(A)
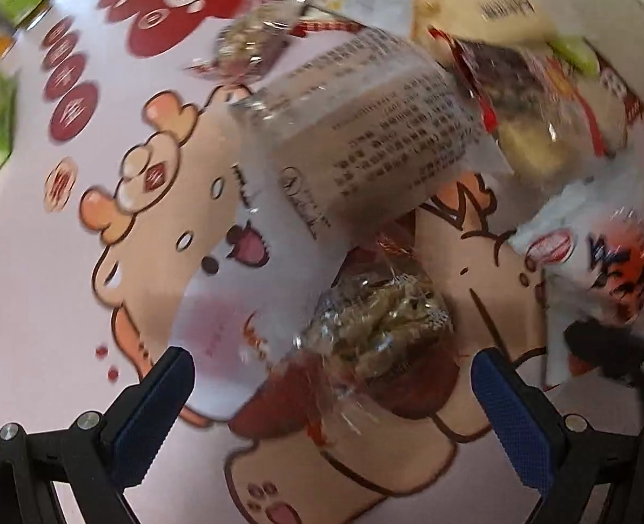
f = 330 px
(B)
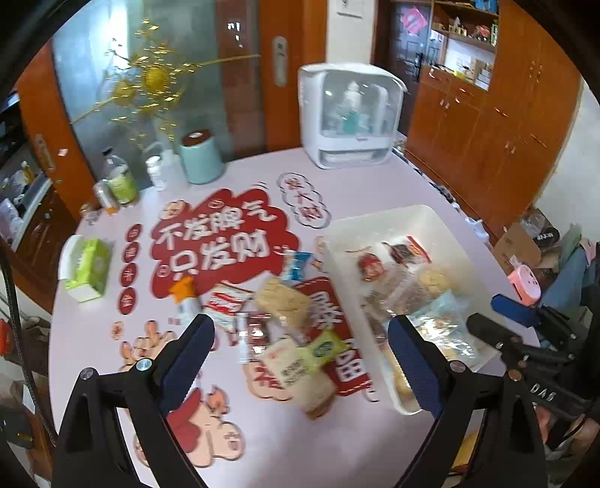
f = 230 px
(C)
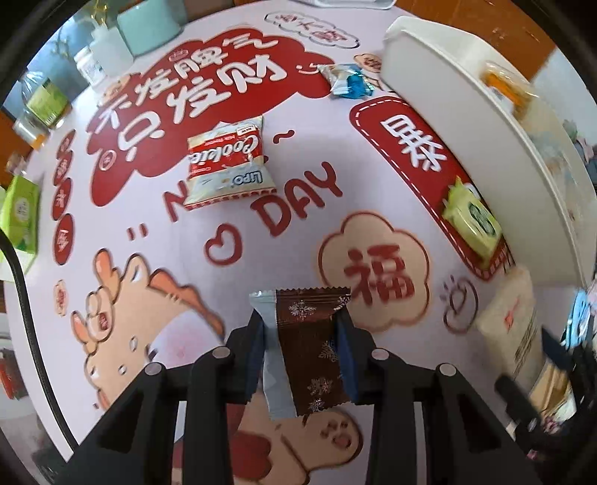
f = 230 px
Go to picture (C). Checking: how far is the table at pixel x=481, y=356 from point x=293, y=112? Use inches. 11.1
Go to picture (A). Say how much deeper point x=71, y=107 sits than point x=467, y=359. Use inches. 1.9
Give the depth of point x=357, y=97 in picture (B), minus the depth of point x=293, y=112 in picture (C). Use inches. 12.2
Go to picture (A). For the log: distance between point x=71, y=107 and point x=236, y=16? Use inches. 5.9
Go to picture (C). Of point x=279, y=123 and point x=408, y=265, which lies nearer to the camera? point x=408, y=265
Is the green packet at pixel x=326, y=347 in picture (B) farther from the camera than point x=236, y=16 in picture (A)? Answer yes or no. yes
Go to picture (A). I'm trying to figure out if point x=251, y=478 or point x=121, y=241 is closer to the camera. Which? point x=251, y=478
